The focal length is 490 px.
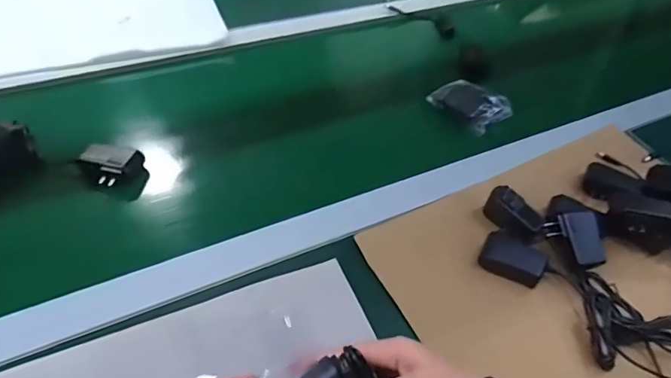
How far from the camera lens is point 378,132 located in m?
0.791

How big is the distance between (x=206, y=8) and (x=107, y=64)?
213mm

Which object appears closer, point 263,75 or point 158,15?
point 263,75

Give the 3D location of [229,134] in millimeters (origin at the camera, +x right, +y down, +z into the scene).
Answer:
(-177, -92, 836)

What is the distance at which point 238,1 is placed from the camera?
1.248m

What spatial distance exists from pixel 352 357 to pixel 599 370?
0.295 m

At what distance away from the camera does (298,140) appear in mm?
805

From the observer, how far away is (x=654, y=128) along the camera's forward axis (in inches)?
30.89

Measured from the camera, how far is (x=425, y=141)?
0.789 meters

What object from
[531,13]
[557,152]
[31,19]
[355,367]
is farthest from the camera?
[531,13]

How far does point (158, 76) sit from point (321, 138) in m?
0.290

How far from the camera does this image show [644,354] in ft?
1.605

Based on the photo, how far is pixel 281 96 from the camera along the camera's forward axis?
80.2cm

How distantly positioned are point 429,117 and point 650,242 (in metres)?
0.361

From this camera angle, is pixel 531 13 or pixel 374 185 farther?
pixel 531 13

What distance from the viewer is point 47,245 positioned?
2.580 feet

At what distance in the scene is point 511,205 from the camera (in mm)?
574

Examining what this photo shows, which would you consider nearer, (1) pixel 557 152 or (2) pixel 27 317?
(1) pixel 557 152

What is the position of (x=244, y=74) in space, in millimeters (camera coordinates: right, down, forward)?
(-147, -187, 812)

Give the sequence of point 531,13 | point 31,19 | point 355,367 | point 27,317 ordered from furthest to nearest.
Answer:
point 531,13 → point 31,19 → point 27,317 → point 355,367

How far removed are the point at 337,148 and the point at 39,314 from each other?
507 mm

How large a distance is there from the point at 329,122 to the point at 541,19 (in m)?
0.979

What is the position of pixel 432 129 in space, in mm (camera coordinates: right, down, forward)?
(158, -96, 782)
